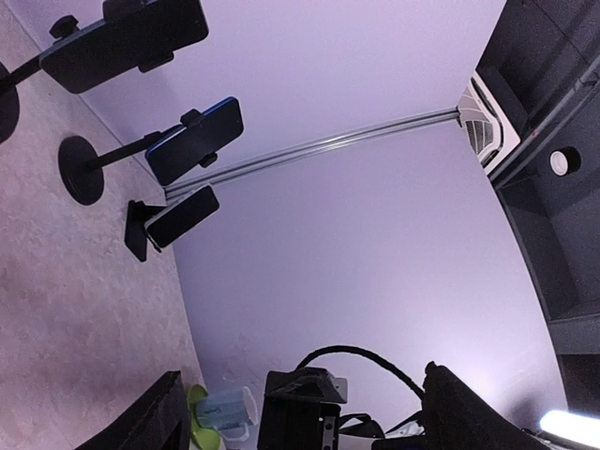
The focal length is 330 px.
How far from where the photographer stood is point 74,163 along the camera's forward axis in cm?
40.1

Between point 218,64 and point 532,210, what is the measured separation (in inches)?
125.33

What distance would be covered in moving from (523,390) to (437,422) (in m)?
0.942

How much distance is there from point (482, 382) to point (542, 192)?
9.007ft

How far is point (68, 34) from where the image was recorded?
21.2cm

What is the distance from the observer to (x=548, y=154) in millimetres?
2381

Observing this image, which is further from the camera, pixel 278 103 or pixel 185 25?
pixel 278 103

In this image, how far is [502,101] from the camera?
223.4cm

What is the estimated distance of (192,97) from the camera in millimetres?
621

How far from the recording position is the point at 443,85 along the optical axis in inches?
32.99

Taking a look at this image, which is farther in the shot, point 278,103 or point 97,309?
point 278,103

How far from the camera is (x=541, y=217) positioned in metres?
2.621

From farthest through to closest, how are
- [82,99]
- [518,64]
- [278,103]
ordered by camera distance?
1. [518,64]
2. [278,103]
3. [82,99]

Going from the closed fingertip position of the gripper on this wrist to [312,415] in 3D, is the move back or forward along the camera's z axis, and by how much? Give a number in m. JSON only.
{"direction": "forward", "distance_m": 0.141}

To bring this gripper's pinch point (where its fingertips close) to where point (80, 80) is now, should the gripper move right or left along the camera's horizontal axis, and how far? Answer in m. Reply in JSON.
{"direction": "left", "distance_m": 0.203}

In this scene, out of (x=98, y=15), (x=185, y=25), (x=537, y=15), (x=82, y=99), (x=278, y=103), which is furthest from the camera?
(x=537, y=15)

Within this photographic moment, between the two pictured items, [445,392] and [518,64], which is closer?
[445,392]

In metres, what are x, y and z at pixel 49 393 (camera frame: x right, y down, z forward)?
(-0.258, 0.172, 0.239)

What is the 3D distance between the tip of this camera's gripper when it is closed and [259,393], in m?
0.759

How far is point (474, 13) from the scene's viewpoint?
58.6cm

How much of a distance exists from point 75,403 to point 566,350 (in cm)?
332.7

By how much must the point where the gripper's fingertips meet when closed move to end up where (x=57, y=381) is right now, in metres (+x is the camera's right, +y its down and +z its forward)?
(-0.262, 0.116, 0.166)

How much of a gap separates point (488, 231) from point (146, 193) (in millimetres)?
922

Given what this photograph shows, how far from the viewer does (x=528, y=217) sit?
8.667ft

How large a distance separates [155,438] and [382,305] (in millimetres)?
794

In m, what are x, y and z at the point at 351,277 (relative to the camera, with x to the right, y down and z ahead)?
(0.128, 0.131, 0.838)

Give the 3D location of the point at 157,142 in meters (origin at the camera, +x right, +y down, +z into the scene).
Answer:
(-0.178, -0.102, 0.374)
